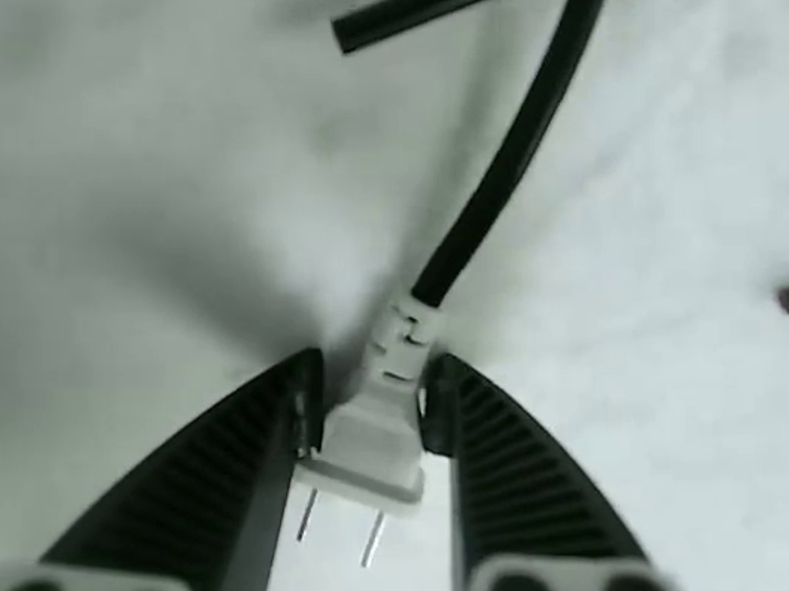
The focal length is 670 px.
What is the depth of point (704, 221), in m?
0.11
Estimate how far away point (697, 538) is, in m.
0.15
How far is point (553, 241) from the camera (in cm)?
11.7
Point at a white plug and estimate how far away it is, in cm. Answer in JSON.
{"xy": [366, 463], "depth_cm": 12.6}
